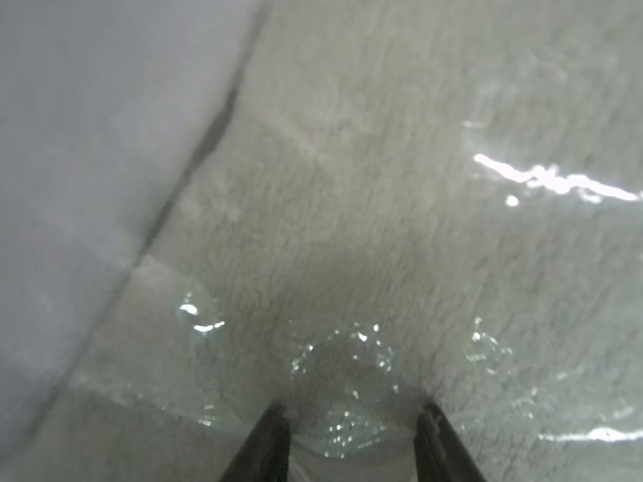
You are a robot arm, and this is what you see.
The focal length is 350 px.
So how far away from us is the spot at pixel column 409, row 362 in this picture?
About 10.0 cm.
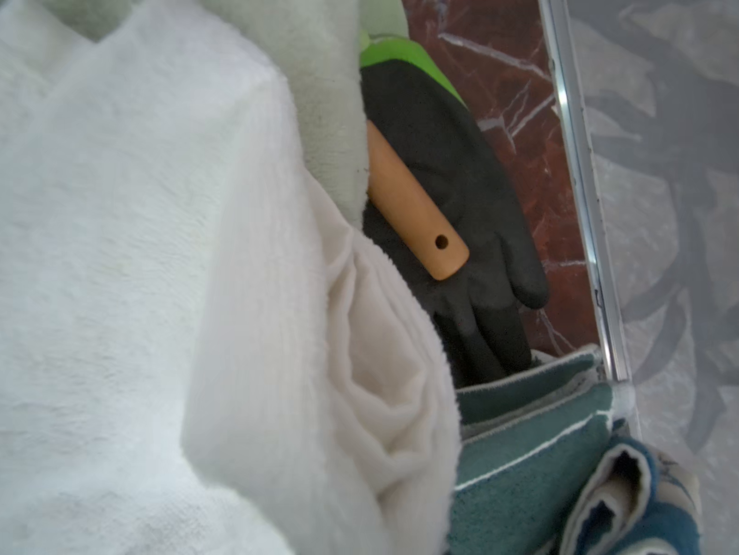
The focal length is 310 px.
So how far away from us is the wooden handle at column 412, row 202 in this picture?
About 15.4 cm.
